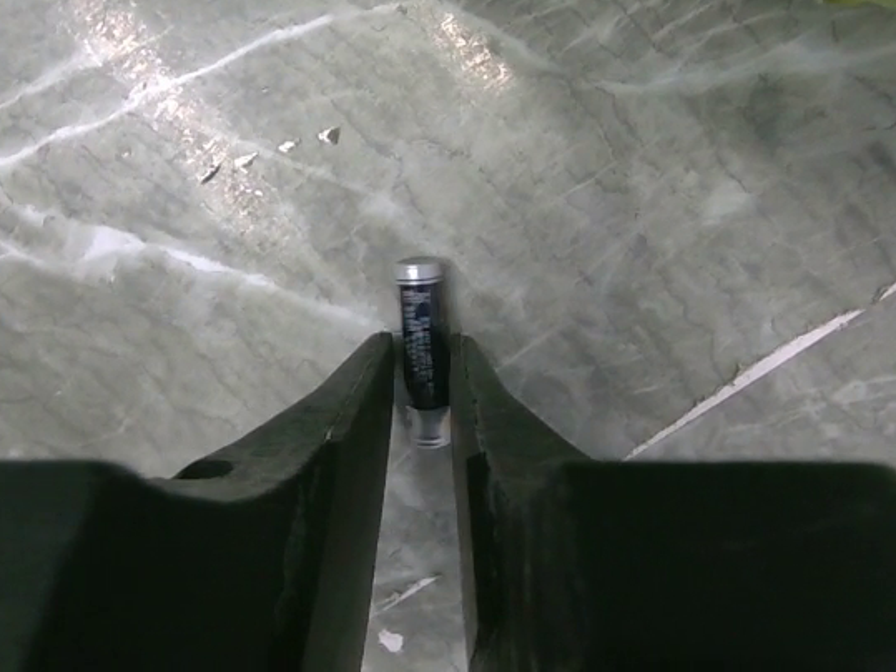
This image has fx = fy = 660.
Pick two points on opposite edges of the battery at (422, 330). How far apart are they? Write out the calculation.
Real span: about 4.6 cm
Endpoints: (420, 256), (426, 446)
Span in pixels = sqrt((426 - 420)^2 + (446 - 256)^2) = 190 px
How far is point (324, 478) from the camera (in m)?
0.078
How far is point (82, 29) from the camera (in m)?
0.143
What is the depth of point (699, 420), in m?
0.151
